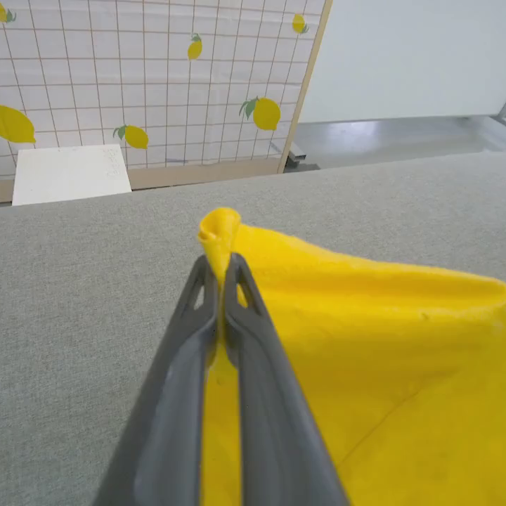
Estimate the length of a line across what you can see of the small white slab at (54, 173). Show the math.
Physical size ≈ 22.1 cm
Edge pixels: (15, 177), (125, 167)
Size in the image = √((125 − 15)² + (177 − 167)²) = 110 px
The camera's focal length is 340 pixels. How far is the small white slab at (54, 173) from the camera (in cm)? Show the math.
Depth = focal length × physical size ÷ size in the image = 340 × 22.1 ÷ 110 = 68.3 cm
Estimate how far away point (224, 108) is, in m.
0.83
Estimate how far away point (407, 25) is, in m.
1.02
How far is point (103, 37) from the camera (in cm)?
64.3
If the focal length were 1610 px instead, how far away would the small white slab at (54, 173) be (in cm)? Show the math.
Depth = focal length × physical size ÷ size in the image = 1610 × 22.1 ÷ 110 = 323.5 cm
